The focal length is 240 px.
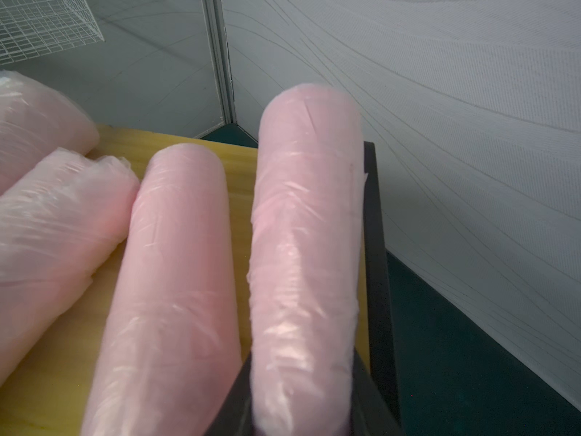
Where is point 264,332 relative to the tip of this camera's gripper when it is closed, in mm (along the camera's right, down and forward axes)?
(-11, -17, -21)

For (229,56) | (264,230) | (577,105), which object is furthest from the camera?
(229,56)

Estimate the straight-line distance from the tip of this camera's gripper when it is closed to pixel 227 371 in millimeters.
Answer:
30

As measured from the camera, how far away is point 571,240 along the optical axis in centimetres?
32.5

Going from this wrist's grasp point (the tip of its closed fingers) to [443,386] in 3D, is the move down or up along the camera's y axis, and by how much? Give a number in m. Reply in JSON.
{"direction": "down", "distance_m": 0.239}

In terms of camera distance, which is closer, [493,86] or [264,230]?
[264,230]

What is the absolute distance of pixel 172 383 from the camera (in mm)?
88

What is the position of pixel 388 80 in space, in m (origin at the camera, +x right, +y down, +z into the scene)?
(0.161, -0.211, 0.394)

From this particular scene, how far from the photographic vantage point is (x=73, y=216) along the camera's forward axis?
123 mm

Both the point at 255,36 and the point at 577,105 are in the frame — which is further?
the point at 255,36

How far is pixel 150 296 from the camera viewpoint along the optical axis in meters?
0.101

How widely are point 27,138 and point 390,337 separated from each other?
23.6 cm

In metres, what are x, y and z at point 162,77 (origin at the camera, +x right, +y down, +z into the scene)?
(-0.305, -0.315, 0.588)

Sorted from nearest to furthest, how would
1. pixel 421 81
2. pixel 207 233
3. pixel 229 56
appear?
1. pixel 207 233
2. pixel 421 81
3. pixel 229 56

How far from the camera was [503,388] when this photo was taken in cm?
45.0

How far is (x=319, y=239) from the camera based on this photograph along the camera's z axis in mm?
82

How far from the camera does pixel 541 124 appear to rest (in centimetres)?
28.7

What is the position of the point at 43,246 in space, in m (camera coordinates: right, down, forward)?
(-0.112, 0.012, 0.114)

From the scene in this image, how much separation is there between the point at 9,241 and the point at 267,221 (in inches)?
4.47

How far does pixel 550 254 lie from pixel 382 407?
46.1 centimetres

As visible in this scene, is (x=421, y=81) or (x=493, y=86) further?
(x=421, y=81)

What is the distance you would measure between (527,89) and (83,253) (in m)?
0.445

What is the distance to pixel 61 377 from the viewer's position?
4.70 inches

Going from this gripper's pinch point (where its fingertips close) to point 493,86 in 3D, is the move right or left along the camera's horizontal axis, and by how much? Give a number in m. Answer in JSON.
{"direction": "right", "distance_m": 0.256}

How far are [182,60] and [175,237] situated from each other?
2.103 feet

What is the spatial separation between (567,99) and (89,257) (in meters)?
0.455

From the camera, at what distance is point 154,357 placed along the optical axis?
0.090m
